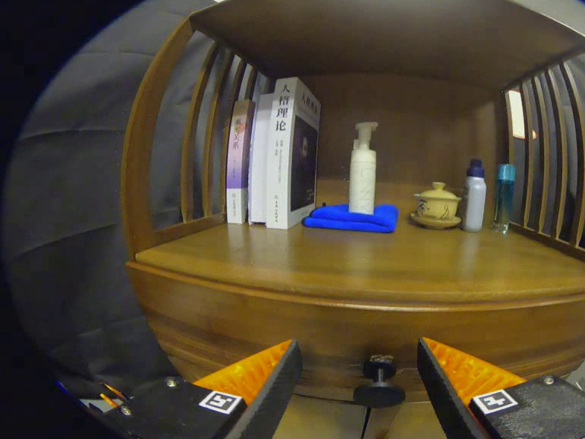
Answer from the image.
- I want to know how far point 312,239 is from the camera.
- 30.7 cm, roughly.
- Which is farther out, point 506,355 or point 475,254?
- That's point 475,254.
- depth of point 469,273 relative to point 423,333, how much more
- By about 3.1 cm.
